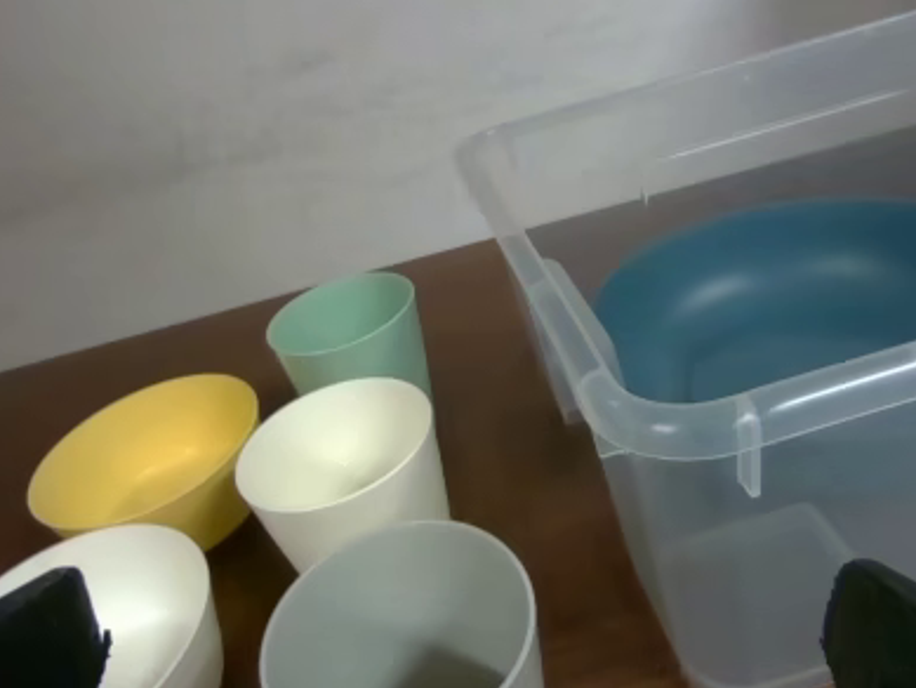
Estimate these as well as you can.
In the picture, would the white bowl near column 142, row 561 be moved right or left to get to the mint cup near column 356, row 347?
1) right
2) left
1)
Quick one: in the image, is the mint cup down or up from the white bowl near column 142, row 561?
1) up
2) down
1)
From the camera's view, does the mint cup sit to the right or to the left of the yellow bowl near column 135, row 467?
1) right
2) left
1)
